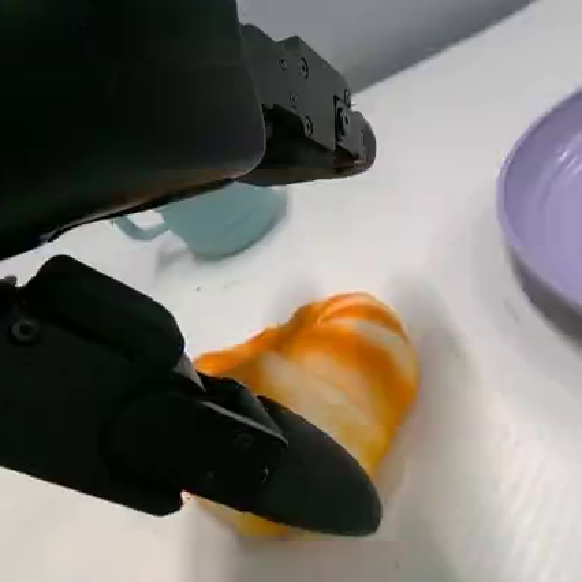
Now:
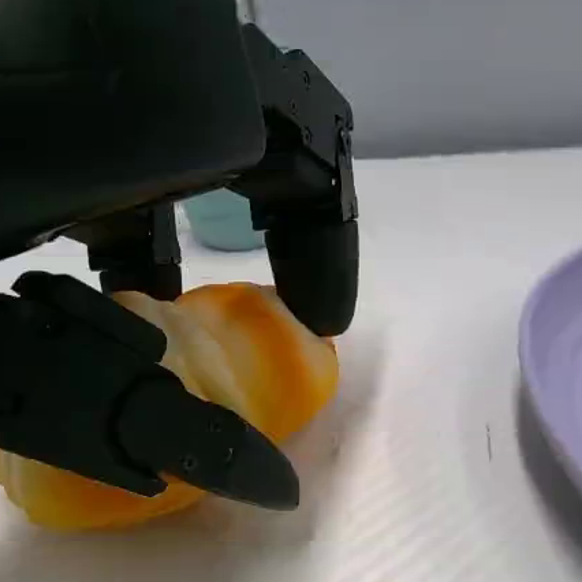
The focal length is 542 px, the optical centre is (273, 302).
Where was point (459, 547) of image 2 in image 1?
[525, 386]
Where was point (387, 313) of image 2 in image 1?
[392, 247]
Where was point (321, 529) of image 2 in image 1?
[431, 416]
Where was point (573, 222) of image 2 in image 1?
[495, 112]
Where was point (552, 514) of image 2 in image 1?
[573, 340]
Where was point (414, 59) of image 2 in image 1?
[305, 15]
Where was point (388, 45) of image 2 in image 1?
[278, 12]
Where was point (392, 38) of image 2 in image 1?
[279, 5]
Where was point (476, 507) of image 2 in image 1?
[523, 357]
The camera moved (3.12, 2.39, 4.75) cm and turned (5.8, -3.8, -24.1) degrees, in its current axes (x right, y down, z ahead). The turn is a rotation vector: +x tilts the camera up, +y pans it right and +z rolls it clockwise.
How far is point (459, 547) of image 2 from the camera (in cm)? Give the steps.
Same point in image 1: (525, 386)
Lens distortion: small
With the camera's turn undone = (525, 386) rotated by (-5.8, 3.8, 24.1) degrees = (505, 556)
Shift in x = 505 - 459 = 46 px
Pixels from centre = 505 - 273 = 232 px
Depth = (focal length * move right - pixels from centre * move ahead) / shift = (542 * 3.12 - 232 * 4.75) / 46 = (1691.04 - 1102) / 46 = 589.04 / 46 = 12.8 cm
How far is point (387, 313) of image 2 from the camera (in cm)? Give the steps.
Same point in image 1: (392, 247)
Lens distortion: small
With the camera's turn undone = (392, 247) rotated by (-5.8, 3.8, 24.1) degrees = (430, 362)
Shift in y = 362 - 313 = 49 px
Pixels from centre = 362 - 302 = 60 px
Depth = (focal length * move down - pixels from centre * move ahead) / shift = (542 * 2.39 - 60 * 4.75) / 49 = (1295.38 - 285) / 49 = 1010.38 / 49 = 20.6 cm
